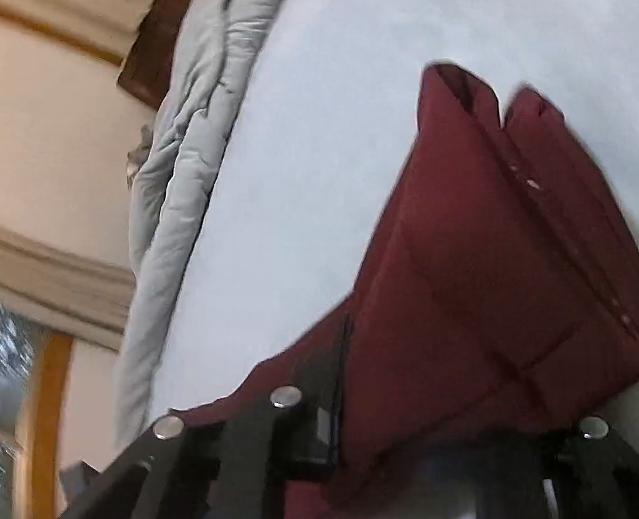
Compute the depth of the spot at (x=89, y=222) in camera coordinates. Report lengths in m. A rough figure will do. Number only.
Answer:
1.74
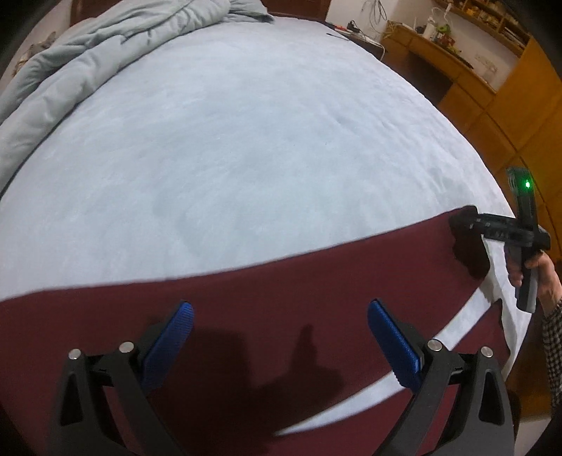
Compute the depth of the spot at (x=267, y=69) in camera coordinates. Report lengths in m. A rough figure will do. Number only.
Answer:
0.41
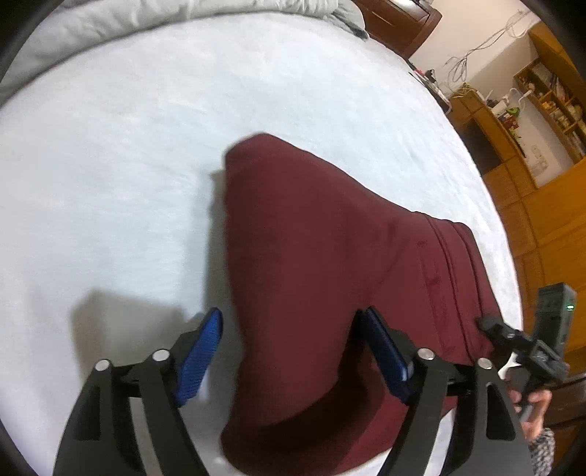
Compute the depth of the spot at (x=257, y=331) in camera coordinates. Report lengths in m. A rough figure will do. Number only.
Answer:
0.09
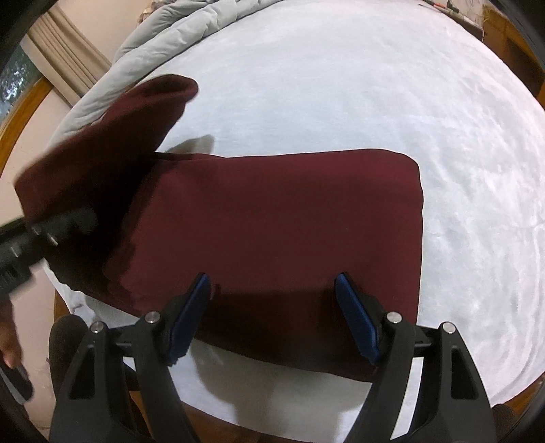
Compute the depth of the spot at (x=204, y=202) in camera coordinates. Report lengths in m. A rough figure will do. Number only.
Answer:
0.17
